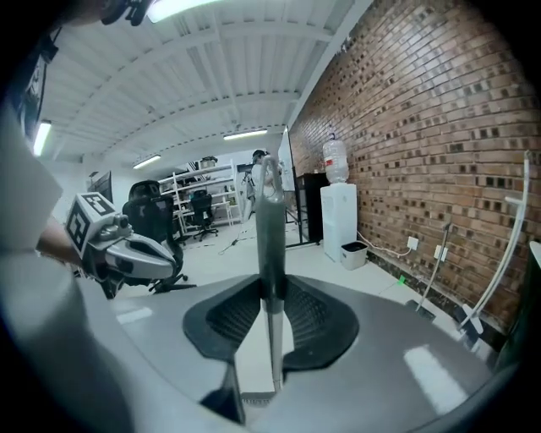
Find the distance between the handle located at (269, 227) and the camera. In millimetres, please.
93 millimetres.
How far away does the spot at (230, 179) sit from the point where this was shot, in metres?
3.775 metres.
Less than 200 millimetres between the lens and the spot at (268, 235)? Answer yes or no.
yes
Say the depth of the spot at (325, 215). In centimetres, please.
Roughly 140.6 centimetres.
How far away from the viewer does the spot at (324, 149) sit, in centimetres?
Close to 122.3 centimetres.
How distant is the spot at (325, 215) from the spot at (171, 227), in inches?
They're about 63.3 inches apart.
